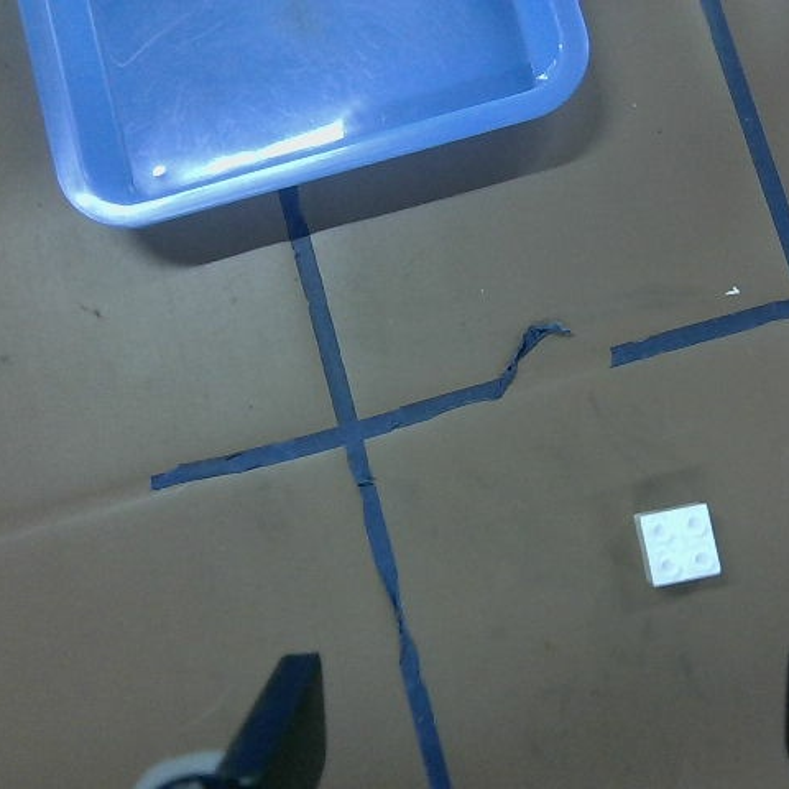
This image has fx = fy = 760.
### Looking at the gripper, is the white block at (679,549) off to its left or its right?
Right for the white block at (679,549).

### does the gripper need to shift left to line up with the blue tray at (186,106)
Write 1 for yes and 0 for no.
1

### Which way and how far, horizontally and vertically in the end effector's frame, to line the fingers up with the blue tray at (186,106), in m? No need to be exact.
You'd move 0.17 metres left and 0.18 metres up.

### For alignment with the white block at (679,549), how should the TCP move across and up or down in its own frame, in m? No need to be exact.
You'd move 0.07 metres right and 0.03 metres down.

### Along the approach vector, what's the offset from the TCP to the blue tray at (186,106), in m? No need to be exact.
The blue tray at (186,106) is 0.26 metres ahead.

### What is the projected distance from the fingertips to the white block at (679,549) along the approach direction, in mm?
186 millimetres more.

